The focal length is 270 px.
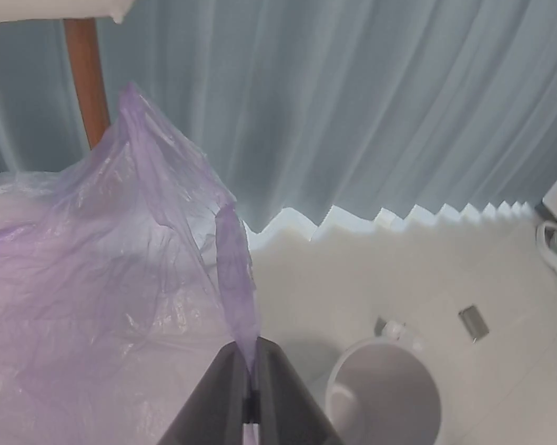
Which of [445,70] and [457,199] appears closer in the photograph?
[445,70]

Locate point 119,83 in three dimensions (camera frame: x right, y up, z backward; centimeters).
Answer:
(-27.3, 24.2, -38.9)

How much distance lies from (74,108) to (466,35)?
915 mm

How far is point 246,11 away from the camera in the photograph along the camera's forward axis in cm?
39.9

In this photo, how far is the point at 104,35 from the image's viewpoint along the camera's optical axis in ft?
1.024

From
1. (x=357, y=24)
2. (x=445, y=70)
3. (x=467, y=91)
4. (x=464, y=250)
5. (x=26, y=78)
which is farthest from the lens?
(x=464, y=250)

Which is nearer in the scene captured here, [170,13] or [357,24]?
[170,13]

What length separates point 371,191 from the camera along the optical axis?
902mm

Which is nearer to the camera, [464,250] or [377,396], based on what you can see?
[377,396]

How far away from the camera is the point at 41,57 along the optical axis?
0.320 metres

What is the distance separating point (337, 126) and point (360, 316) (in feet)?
1.721

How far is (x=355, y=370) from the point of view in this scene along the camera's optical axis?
526 millimetres

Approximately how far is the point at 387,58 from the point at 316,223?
529 millimetres

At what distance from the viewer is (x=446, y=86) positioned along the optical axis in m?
0.614

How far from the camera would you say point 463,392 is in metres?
0.651

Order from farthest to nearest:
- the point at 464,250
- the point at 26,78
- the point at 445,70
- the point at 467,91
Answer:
the point at 464,250 → the point at 467,91 → the point at 445,70 → the point at 26,78

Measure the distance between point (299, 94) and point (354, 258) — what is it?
0.578 m

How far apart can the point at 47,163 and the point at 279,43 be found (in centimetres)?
55.1

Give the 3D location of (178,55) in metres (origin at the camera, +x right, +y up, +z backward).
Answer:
(-0.171, 0.295, -0.407)

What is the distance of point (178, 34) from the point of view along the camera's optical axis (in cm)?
37.9

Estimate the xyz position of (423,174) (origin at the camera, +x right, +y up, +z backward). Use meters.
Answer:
(0.520, 0.163, -0.912)

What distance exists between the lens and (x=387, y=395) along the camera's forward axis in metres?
0.510

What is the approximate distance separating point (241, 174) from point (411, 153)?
510 mm
